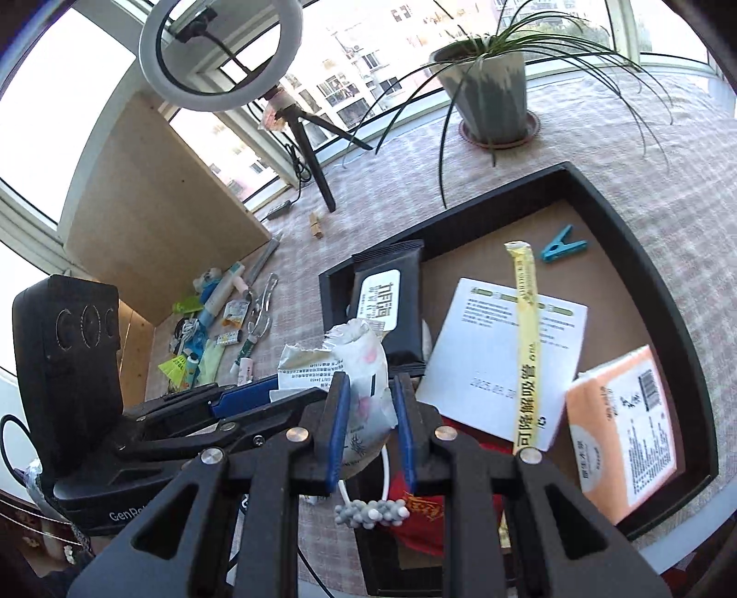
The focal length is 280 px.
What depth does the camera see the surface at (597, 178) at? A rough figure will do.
24 centimetres, roughly.
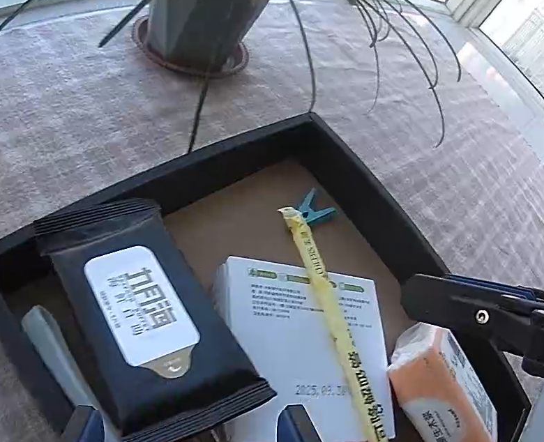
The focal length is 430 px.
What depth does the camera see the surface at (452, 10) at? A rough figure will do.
125 centimetres, roughly.
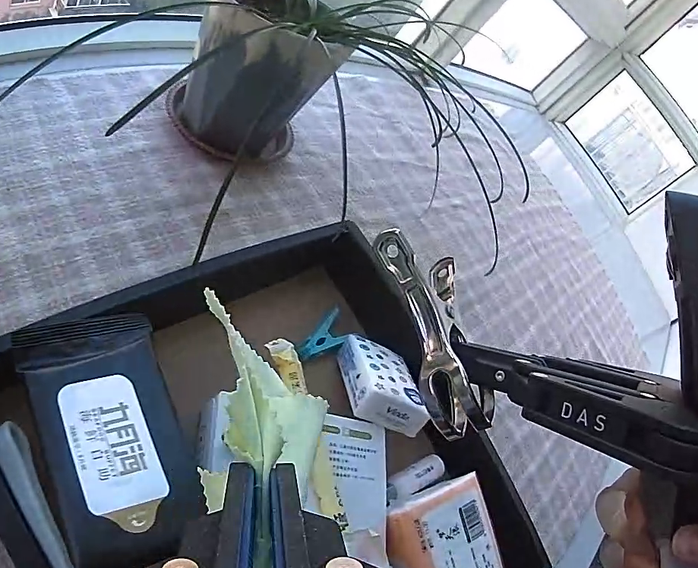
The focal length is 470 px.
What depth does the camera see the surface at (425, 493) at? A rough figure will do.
29 centimetres, roughly.
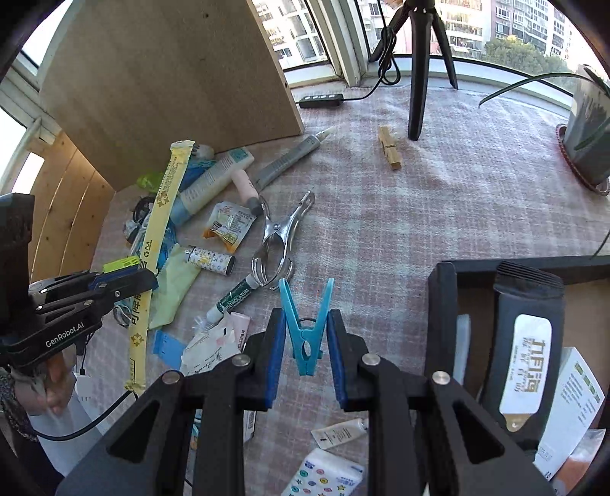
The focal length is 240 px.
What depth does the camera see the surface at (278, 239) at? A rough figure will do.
24 centimetres, roughly.
